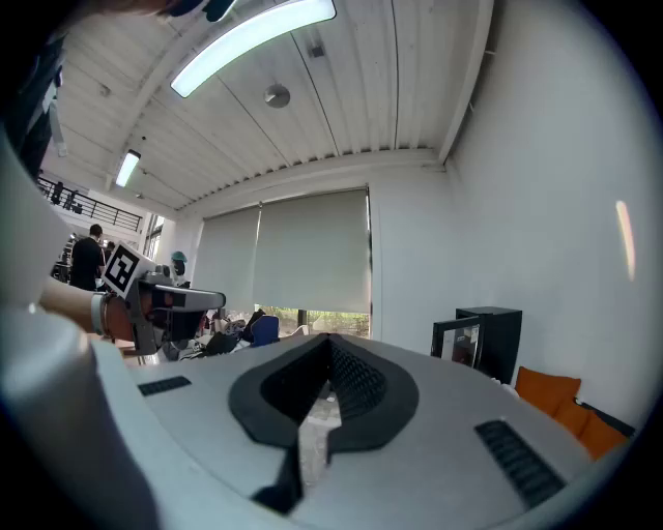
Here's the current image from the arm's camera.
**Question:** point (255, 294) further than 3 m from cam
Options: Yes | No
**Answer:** No

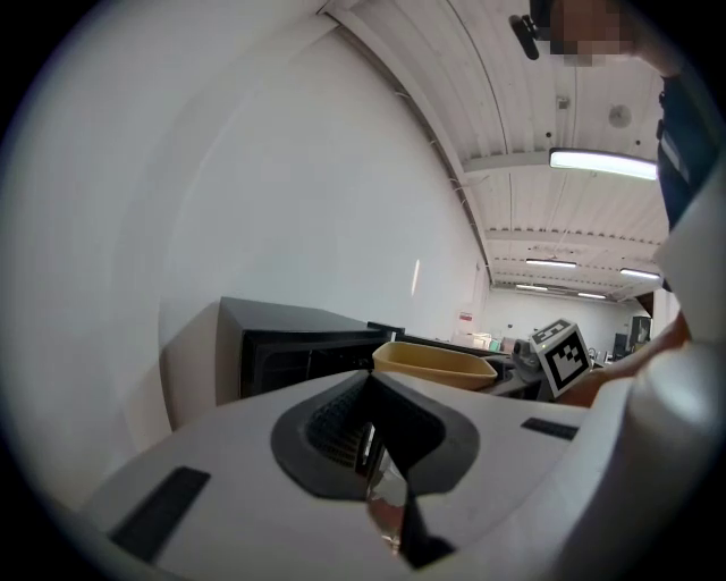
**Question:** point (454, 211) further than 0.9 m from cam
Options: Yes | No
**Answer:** Yes

